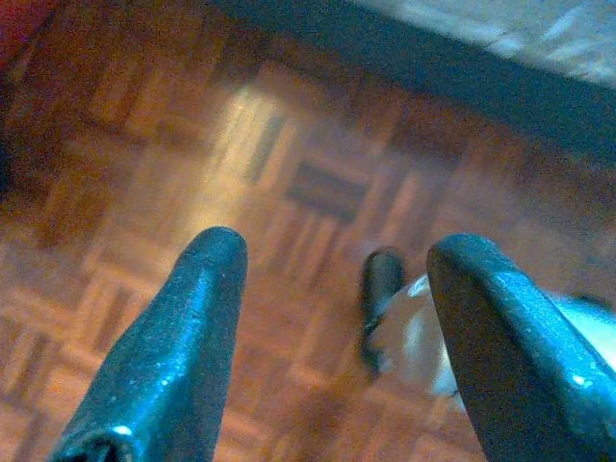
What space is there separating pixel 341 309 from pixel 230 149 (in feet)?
1.123

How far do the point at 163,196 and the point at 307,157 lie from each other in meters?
0.265

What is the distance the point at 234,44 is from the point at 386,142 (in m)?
0.319

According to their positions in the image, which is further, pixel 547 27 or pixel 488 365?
pixel 547 27

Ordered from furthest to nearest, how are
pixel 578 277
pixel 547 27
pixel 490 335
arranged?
pixel 578 277 → pixel 547 27 → pixel 490 335

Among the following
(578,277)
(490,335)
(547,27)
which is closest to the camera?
(490,335)

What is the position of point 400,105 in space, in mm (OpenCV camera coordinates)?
(165, -220, 672)

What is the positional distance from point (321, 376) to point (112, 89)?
64.0 cm

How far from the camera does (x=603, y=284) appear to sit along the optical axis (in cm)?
64.4

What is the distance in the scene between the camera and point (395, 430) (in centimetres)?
66.0

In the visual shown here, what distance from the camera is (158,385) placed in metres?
0.053

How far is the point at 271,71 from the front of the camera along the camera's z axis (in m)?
0.676

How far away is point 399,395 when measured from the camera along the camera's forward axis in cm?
66.1

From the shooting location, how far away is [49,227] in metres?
0.697

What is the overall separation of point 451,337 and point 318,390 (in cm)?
63.4

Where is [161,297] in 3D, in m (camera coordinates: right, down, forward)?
(-0.025, 0.012, 0.067)

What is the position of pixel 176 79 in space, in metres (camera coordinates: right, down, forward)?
(-0.235, -0.272, 0.689)

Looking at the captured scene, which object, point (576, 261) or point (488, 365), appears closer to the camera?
point (488, 365)

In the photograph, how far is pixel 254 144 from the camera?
67.8 centimetres

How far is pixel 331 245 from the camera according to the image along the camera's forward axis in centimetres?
67.9

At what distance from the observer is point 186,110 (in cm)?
68.4

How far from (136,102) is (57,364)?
49.3 cm
